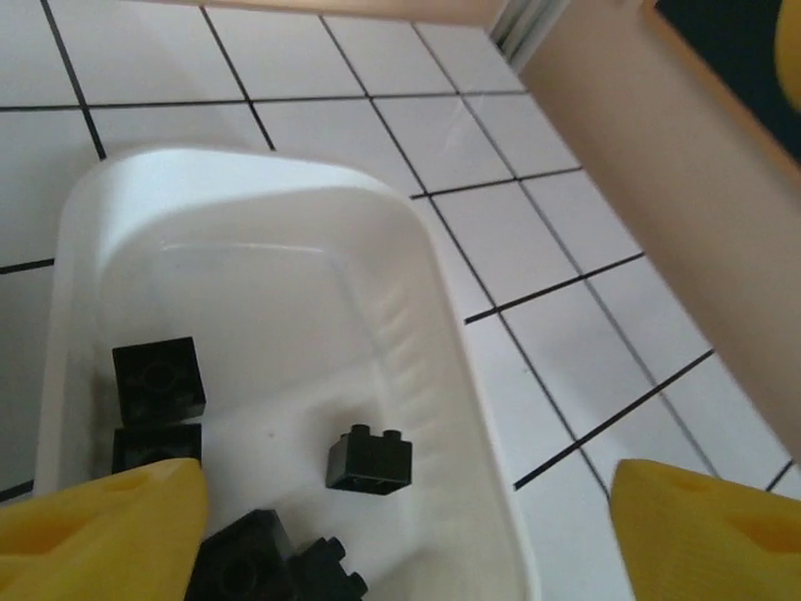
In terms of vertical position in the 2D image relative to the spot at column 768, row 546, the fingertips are further up.
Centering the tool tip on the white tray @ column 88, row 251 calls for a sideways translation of 12.7 centimetres to the left.
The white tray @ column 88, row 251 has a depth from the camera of 19.7 centimetres.
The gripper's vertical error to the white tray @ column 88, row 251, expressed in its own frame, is 0.3 centimetres up.
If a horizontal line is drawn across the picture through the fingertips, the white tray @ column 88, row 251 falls above it.
